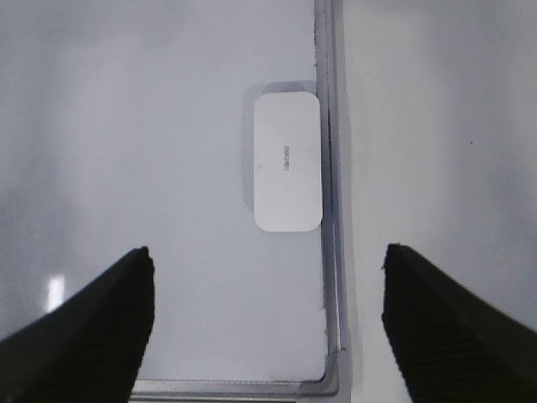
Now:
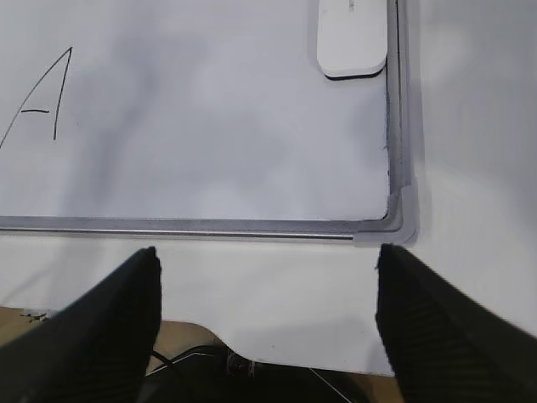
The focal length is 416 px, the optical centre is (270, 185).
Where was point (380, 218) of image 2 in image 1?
[318, 380]
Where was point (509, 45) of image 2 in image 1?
[428, 201]
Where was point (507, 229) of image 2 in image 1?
hidden
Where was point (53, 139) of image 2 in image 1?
out of view
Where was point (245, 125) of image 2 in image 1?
[188, 275]
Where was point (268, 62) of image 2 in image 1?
[205, 204]
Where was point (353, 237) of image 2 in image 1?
[295, 401]
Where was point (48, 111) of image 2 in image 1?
out of view
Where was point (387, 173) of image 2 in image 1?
[325, 332]
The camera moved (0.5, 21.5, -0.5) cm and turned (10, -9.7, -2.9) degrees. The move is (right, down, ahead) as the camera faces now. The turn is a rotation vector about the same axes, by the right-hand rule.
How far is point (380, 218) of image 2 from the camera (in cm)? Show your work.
Same point in image 1: (318, 380)
Lens distortion: small
Without the rotation = (318, 380) rotated by (-10, 9.7, 2.9) degrees = (388, 491)
Shift in y = 491 − 218 = 273 px
Pixels from centre = 491 − 185 = 306 px
Depth = (focal length × move down − pixels from centre × move ahead) / shift = (416 × 21.5 − 306 × (-0.5)) / 273 = (8944 − (-153)) / 273 = 9097 / 273 = 33.3 cm
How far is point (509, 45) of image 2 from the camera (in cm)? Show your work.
Same point in image 1: (428, 201)
Lens distortion: small
Without the rotation = (428, 201) rotated by (-10, 9.7, 2.9) degrees = (517, 291)
Shift in y = 291 − 45 = 246 px
Pixels from centre = 291 − 185 = 106 px
Depth = (focal length × move down − pixels from centre × move ahead) / shift = (416 × 21.5 − 106 × (-0.5)) / 246 = (8944 − (-53)) / 246 = 8997 / 246 = 36.6 cm
